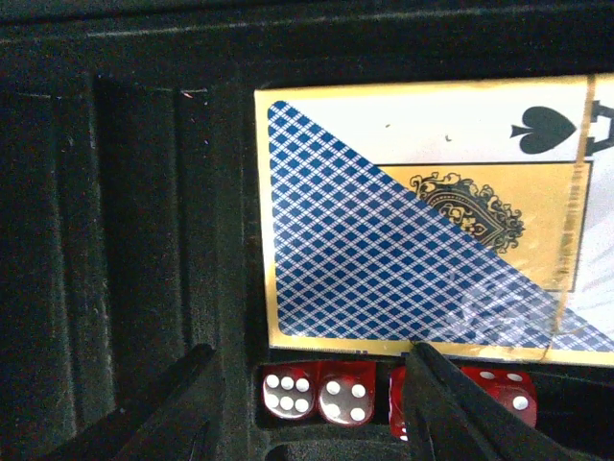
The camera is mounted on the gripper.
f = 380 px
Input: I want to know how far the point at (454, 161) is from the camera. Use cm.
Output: ~8.3 cm
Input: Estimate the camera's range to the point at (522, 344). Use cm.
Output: ~8.9 cm
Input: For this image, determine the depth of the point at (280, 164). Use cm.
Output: ~8.9 cm
